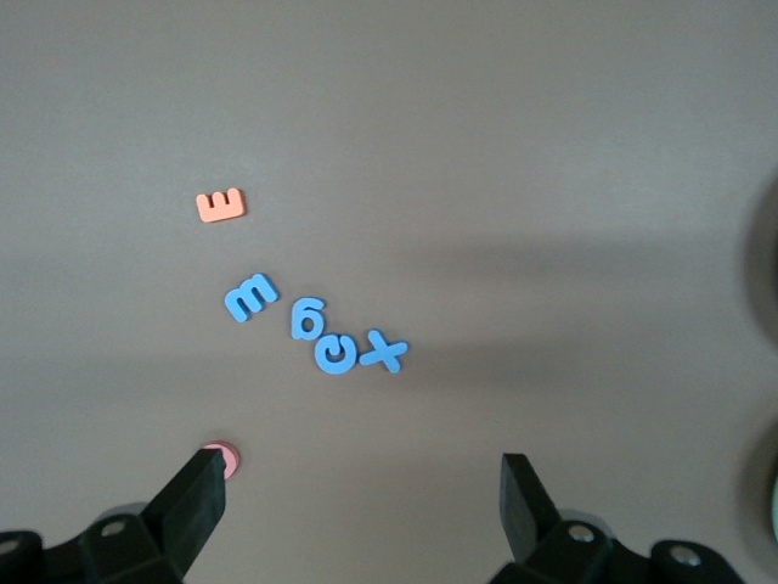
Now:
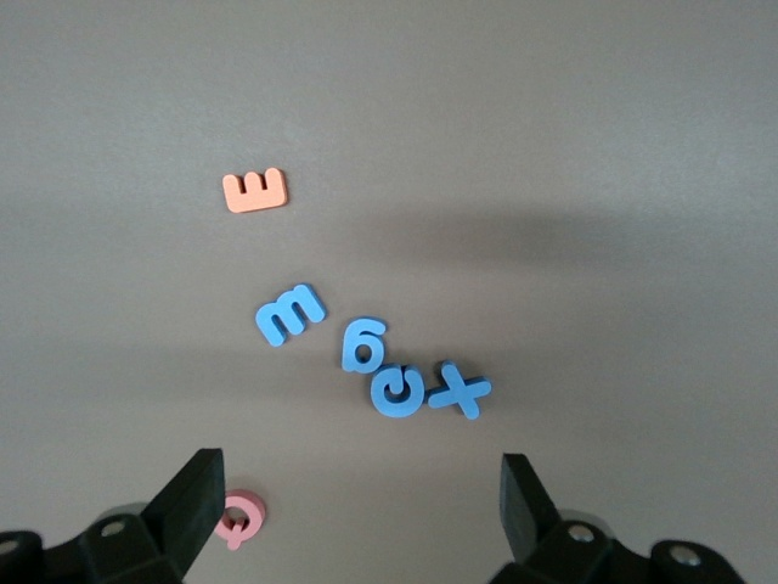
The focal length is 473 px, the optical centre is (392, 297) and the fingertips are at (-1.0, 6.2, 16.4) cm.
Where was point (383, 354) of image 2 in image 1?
[323, 325]
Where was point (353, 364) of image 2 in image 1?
[300, 333]
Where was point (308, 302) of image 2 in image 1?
[264, 287]
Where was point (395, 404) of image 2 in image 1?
[334, 363]
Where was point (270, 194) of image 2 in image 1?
[232, 207]
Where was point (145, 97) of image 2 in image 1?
[137, 141]
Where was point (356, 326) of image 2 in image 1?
[301, 304]
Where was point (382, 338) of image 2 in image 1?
[321, 313]
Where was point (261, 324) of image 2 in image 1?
[229, 305]
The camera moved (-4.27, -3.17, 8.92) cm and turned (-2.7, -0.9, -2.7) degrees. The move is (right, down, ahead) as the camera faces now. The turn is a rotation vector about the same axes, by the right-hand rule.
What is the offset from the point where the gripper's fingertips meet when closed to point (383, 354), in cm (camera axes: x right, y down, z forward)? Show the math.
In image 1: (323, 325)
Lens distortion: small
Without the rotation = (323, 325) rotated by (2.7, 0.9, 2.7) degrees = (330, 300)
Disparity in y = 300 - 354 = -54 px
Pixels from centre = 300 - 297 = 3 px
Depth = (focal length · move down - pixels from centre · move ahead) / disparity = (473 · (-3.17) - 3 · 8.92) / (-54) = (-1499.41 - 26.76) / (-54) = -1526.17 / (-54) = 28.3 cm
Right of the camera = (x - centre x) · depth / focal length = (383 - 392) · 28.3 / 473 = -0.5 cm
Down from the camera = (y - centre y) · depth / focal length = (354 - 297) · 28.3 / 473 = 3.4 cm
From the fingertips = (right, down, depth) - fingertips = (-0.5, 3.4, 28.3) - (-1.0, 6.2, 16.4) = (0.5, -2.8, 11.9) cm
Between the fingers? no
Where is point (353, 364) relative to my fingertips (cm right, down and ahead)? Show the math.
In image 1: (300, 333)
Lens distortion: small
Without the rotation = (300, 333) rotated by (2.7, 0.9, 2.7) degrees = (307, 306)
Disparity in y = 306 - 364 = -58 px
Pixels from centre = 306 - 297 = 9 px
Depth = (focal length · move down - pixels from centre · move ahead) / disparity = (473 · (-3.17) - 9 · 8.92) / (-58) = (-1499.41 - 80.28) / (-58) = -1579.69 / (-58) = 27.2 cm
Right of the camera = (x - centre x) · depth / focal length = (353 - 392) · 27.2 / 473 = -2.2 cm
Down from the camera = (y - centre y) · depth / focal length = (364 - 297) · 27.2 / 473 = 3.9 cm
From the fingertips = (right, down, depth) - fingertips = (-2.2, 3.9, 27.2) - (-1.0, 6.2, 16.4) = (-1.2, -2.3, 10.8) cm
Between the fingers? no
